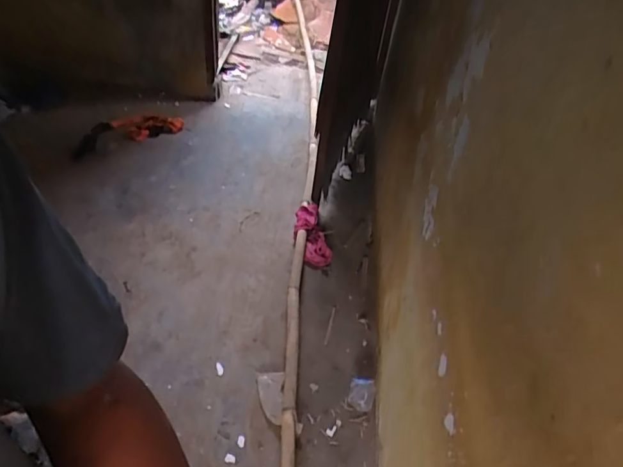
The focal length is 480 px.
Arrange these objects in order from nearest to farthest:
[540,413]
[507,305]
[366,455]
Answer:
[540,413] < [507,305] < [366,455]

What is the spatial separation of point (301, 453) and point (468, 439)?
0.778 metres

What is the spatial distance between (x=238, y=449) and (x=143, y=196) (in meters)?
1.066

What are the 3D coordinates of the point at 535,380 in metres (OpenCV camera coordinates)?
(0.251, 0.166, 0.542)

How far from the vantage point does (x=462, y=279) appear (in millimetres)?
851

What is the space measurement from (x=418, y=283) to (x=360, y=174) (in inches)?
41.09

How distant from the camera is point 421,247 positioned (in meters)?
1.139

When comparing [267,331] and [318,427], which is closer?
[318,427]

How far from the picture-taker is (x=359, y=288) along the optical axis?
1.701 metres

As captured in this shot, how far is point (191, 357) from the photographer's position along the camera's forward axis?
1507mm

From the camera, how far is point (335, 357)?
1.550m

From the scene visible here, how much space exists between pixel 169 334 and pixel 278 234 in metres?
0.534

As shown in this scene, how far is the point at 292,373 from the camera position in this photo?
1.462 metres

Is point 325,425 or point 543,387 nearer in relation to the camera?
point 543,387

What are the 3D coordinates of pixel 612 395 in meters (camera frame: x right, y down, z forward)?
(0.250, 0.135, 0.400)

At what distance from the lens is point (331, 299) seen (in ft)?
5.616

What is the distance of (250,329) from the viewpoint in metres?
1.617

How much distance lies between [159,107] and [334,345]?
1344 millimetres

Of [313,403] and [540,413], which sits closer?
[540,413]

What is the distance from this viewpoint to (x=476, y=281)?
775 mm

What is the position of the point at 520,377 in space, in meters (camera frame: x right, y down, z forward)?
(0.252, 0.174, 0.582)

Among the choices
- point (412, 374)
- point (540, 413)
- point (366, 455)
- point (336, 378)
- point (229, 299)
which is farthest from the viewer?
point (229, 299)

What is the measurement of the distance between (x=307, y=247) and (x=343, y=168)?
1.579ft
